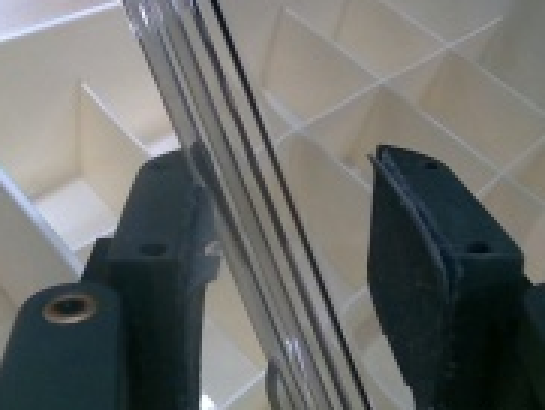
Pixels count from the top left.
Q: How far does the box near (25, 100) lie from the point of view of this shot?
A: I'd say 0.23 m.
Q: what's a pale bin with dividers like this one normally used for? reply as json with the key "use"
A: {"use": "keeping items sorted and stored separately"}
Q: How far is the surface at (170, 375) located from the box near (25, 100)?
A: Roughly 0.18 m in a straight line.
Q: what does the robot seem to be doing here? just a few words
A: picking up or placing a long clear object
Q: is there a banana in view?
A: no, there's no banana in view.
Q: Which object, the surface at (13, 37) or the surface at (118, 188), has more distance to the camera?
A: I think the surface at (118, 188).
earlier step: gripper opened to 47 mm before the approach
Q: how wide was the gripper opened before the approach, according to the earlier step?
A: 47 mm
